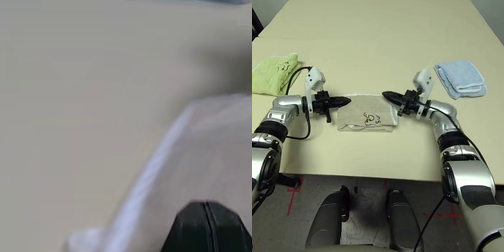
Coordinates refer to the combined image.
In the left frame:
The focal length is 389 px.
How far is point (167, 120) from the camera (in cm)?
27.5
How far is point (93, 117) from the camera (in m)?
0.270
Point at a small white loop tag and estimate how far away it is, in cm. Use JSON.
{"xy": [85, 244], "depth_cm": 19.4}
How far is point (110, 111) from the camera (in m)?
0.277
